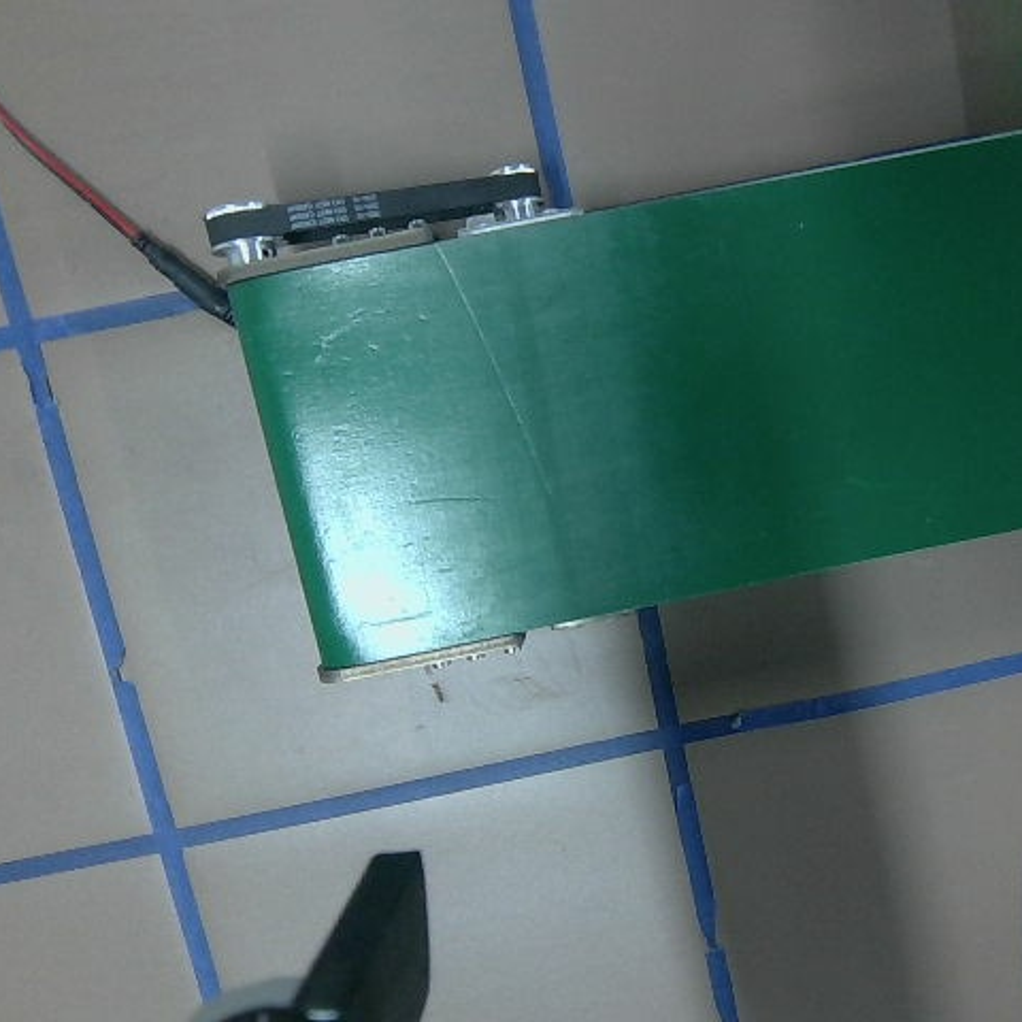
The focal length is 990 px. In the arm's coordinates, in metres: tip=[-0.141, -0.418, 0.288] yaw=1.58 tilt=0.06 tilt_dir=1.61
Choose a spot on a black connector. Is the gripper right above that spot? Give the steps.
Black connector: pixel (184, 275)
Going straight down, the gripper lands at: (644, 600)
Gap right in the image ~ -0.190 m
Gap up in the image ~ 0.134 m
Image right, in the arm's axes = (cos(yaw), sin(yaw)) = (cos(1.58), sin(1.58)) = (-0.009, 1.000)
Image up, in the arm's axes = (-sin(yaw), cos(yaw)) = (-1.000, -0.009)
Move = gap right * image right + gap up * image up = -0.190 * (-0.009, 1.000) + 0.134 * (-1.000, -0.009) = (-0.132, -0.191) m
New position = tip + move = (-0.141, -0.418) + (-0.132, -0.191) = (-0.273, -0.609) m
Distance to move = sqrt((-0.132)**2 + (-0.191)**2) = 0.232 m
Lined up (within 0.02 m)? 0.232 >= 0.02, so no
